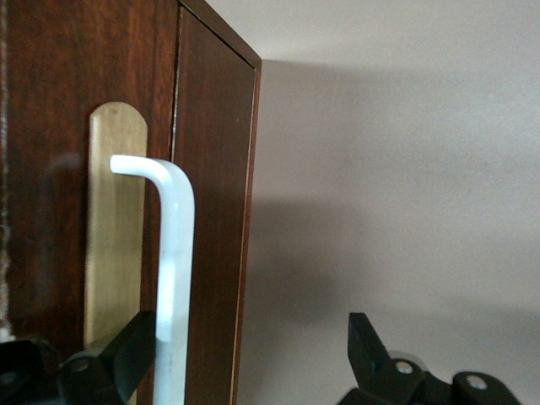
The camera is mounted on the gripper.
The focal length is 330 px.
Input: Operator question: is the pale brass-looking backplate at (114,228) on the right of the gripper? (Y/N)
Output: N
